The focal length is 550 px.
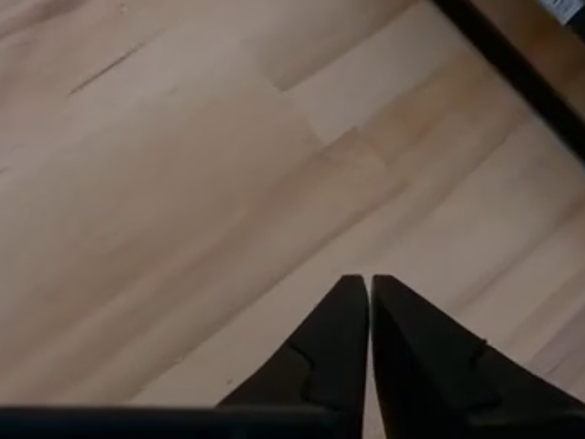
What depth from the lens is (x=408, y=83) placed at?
0.18 meters

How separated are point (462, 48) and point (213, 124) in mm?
93

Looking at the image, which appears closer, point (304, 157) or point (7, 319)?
point (7, 319)

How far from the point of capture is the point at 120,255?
6.35 inches

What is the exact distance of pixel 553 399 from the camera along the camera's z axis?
59 millimetres

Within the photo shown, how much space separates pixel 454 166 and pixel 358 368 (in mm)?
125

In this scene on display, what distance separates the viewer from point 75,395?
0.495 ft

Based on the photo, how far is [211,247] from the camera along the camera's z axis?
6.47 inches

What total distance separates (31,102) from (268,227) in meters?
0.08

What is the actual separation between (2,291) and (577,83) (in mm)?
200

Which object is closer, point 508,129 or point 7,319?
point 7,319

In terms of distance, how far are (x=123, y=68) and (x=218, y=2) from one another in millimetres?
39

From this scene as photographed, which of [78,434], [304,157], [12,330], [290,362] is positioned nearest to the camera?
[78,434]

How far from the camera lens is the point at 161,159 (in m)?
0.17

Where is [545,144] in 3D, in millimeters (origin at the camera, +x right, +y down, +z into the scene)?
(88, -26, 184)

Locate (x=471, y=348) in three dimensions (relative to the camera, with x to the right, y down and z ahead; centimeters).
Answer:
(2.4, 1.7, 7.2)

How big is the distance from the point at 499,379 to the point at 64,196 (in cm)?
13.8

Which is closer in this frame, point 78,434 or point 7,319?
point 78,434

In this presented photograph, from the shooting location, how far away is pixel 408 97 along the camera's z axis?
18.4 cm

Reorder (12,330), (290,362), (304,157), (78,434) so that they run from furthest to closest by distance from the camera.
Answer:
(304,157) > (12,330) > (290,362) > (78,434)

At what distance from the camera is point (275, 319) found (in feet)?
0.53

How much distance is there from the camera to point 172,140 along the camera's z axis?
171mm

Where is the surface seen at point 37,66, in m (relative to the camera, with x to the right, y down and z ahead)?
(-0.079, -0.047, 0.172)
